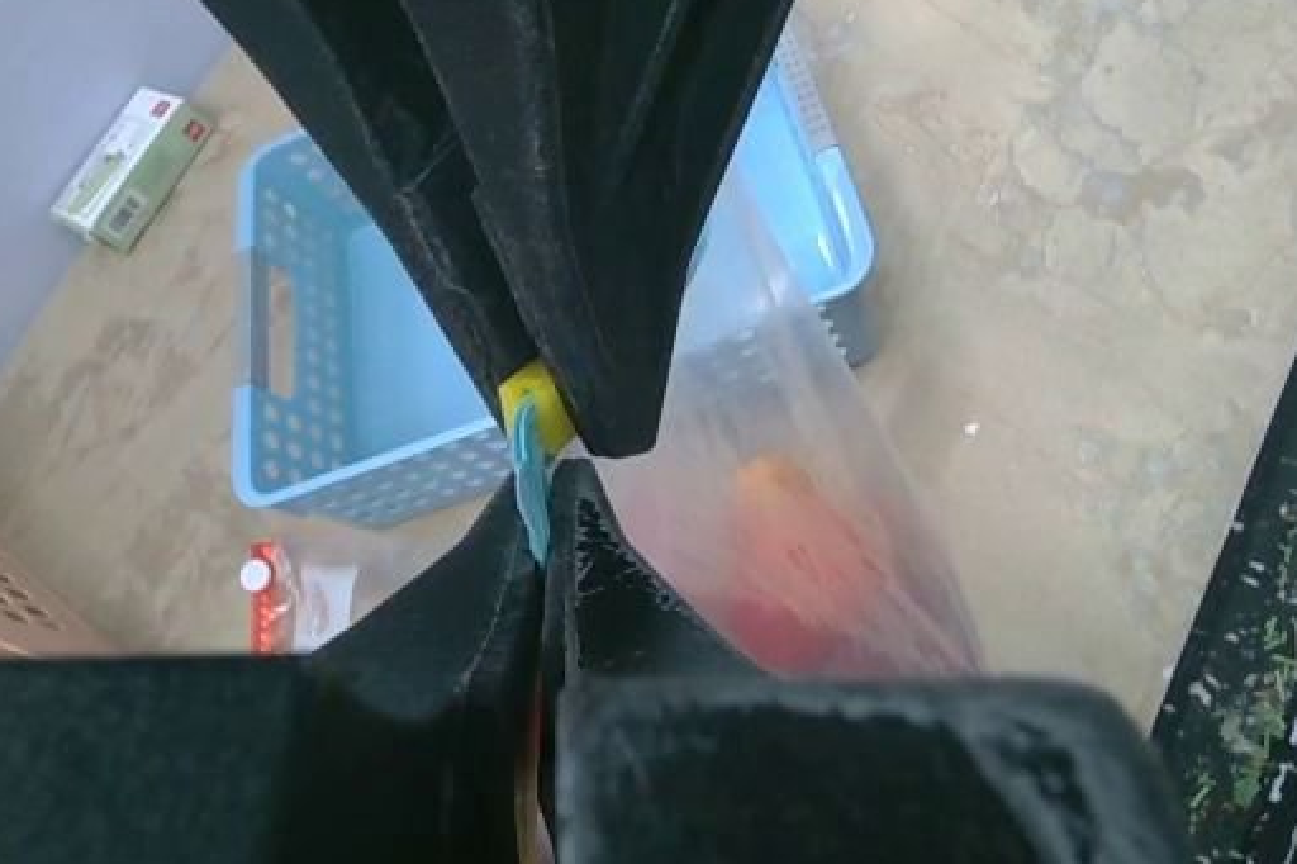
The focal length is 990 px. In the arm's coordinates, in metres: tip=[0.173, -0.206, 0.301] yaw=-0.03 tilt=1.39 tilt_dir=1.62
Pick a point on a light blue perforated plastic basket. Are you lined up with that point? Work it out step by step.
Light blue perforated plastic basket: at (360, 419)
Spot straight below the gripper: (878, 734)
Error right in the image ≈ -0.248 m
Error up in the image ≈ 0.171 m
Image right, in the arm's axes = (cos(yaw), sin(yaw)) = (cos(-0.03), sin(-0.03)) = (1.000, -0.030)
Image up, in the arm's axes = (-sin(yaw), cos(yaw)) = (0.030, 1.000)
Move = error right × image right + error up × image up = -0.248 × (1.000, -0.030) + 0.171 × (0.030, 1.000) = (-0.243, 0.178) m
Target = tip + move = (0.173, -0.206) + (-0.243, 0.178) = (-0.070, -0.028) m
Length of the move = √((-0.243)² + 0.178²) = 0.301 m
Lined up (within 0.02 m)? 0.301 ≥ 0.02, so no
